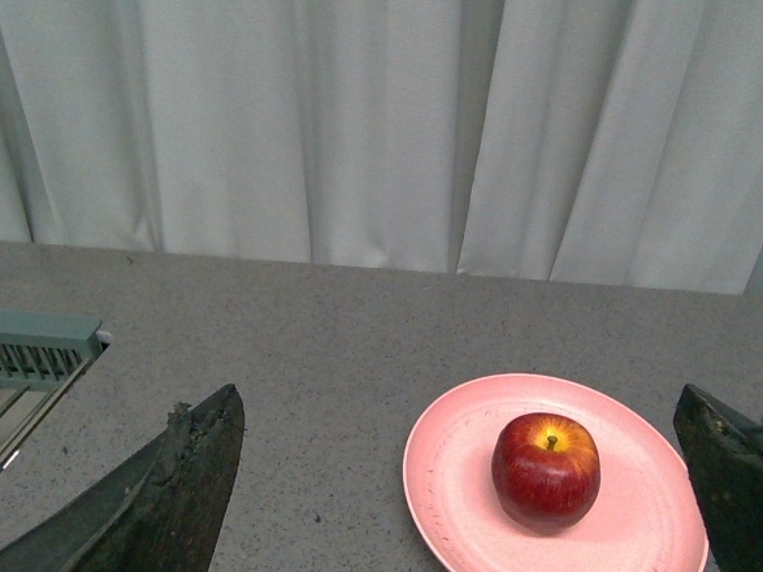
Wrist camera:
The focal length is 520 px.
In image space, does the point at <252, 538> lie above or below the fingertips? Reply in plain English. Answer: In the photo, the point at <252, 538> is below the fingertips.
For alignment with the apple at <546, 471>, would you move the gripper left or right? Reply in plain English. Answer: Relative to the end effector, the apple at <546, 471> falls on the right.
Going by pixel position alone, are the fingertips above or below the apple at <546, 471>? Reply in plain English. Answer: In the picture, the fingertips are above the apple at <546, 471>.
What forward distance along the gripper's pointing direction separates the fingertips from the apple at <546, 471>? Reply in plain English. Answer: Moving straight along its axis, the tool tip reaches the level of the apple at <546, 471> after 6.6 inches.
